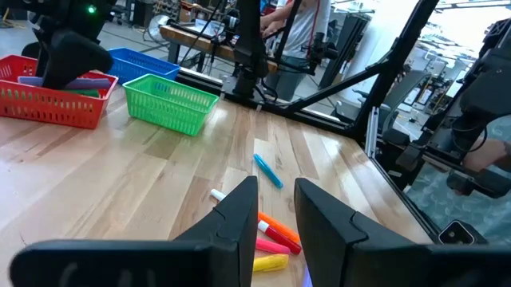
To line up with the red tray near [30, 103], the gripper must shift left.
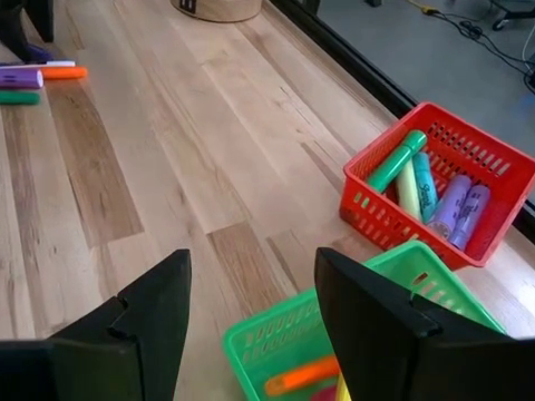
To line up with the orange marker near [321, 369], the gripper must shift right.
